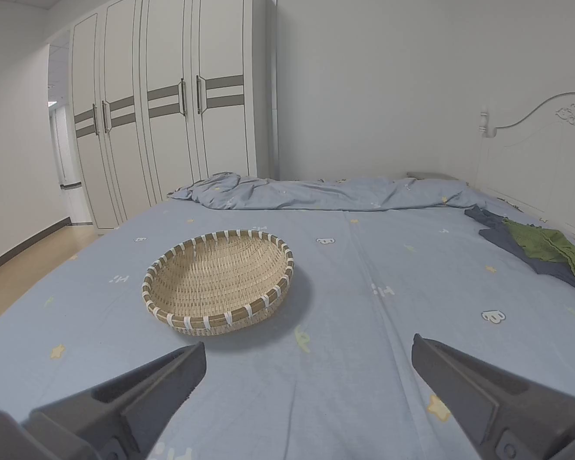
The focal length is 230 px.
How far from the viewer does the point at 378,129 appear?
1.703 metres

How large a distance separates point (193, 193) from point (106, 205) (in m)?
1.163

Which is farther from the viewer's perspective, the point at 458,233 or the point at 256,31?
the point at 256,31

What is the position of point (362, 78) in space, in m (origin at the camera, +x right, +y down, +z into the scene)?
(0.581, -1.232, 1.548)

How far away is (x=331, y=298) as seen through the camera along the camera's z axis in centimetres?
40.6

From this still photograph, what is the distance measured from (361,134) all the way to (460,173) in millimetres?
924

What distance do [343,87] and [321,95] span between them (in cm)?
19.7

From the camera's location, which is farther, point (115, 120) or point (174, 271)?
point (115, 120)

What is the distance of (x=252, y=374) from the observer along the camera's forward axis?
26.9cm

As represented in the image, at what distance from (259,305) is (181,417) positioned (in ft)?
0.576

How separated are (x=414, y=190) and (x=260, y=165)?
3.305ft

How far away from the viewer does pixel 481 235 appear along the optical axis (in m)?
0.606

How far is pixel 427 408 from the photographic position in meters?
0.194

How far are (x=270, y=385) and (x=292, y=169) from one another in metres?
1.803

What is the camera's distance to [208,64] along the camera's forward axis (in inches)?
45.85

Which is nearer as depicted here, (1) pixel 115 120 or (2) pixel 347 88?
(1) pixel 115 120

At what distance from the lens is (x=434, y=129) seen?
1644mm

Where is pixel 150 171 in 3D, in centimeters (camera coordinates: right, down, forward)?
(-98.7, -41.7, 146.3)

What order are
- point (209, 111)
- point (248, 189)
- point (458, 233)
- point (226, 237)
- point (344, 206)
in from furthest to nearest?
point (209, 111)
point (248, 189)
point (344, 206)
point (458, 233)
point (226, 237)

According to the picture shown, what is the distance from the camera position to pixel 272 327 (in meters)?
0.349

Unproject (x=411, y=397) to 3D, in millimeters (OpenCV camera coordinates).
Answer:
(150, 210, 212)

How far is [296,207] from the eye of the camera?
0.906 m

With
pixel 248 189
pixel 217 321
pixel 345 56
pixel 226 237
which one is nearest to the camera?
pixel 217 321
